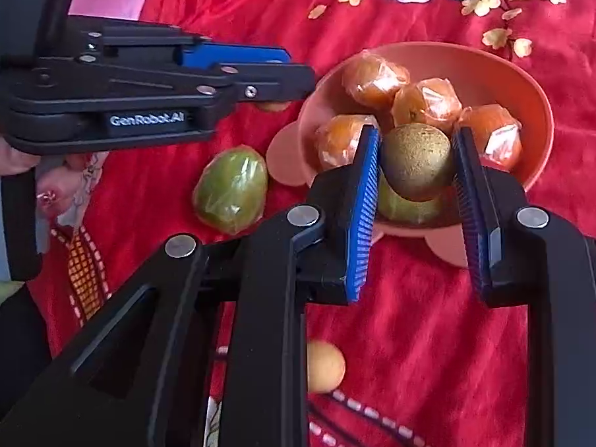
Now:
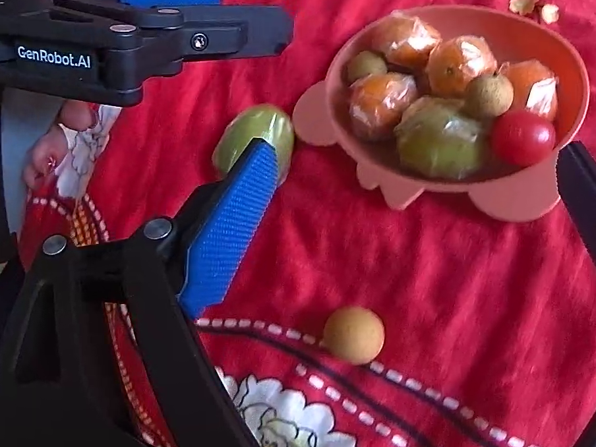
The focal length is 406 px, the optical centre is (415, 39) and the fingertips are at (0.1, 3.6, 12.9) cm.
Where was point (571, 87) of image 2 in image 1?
[535, 128]
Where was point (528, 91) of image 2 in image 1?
[487, 138]
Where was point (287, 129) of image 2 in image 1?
[261, 170]
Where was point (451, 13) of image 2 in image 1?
[421, 50]
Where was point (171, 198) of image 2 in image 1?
[155, 233]
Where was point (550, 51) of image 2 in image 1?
[517, 90]
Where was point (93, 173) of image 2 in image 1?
[88, 205]
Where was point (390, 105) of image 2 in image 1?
[356, 146]
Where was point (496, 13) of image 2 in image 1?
[465, 49]
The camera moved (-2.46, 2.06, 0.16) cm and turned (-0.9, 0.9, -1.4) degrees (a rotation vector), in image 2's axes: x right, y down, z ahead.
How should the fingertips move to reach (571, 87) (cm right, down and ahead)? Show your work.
Match in image 1: (535, 128)
Lens distortion: too large to triangulate
Depth ≈ 20.9 cm
Right of the camera ≈ 8.5 cm
Down from the camera ≈ 2.6 cm
From the fingertips = (right, down, depth) - fingertips = (8.5, 2.6, 20.9) - (0.1, 3.6, 12.9) = (8.4, -1.0, 8.0) cm
Between the fingers? no
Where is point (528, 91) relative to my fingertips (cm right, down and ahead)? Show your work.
Match in image 1: (487, 138)
Lens distortion: small
Without the rotation = (487, 138) rotated by (0.9, -0.9, 1.4) degrees = (478, 133)
Parallax in x = 478 - 528 = -50 px
Pixels from centre = 478 - 415 = 63 px
Depth = (focal length · move right - pixels from centre · move ahead) / parallax = (406 · (-2.46) - 63 · 0.16) / (-50) = (-998.76 - 10.08) / (-50) = -1008.84 / (-50) = 20.2 cm
Right of the camera ≈ 5.8 cm
Down from the camera ≈ 2.7 cm
From the fingertips = (right, down, depth) - fingertips = (5.8, 2.7, 20.2) - (0.1, 3.6, 12.9) = (5.7, -0.9, 7.3) cm
Between the fingers? no
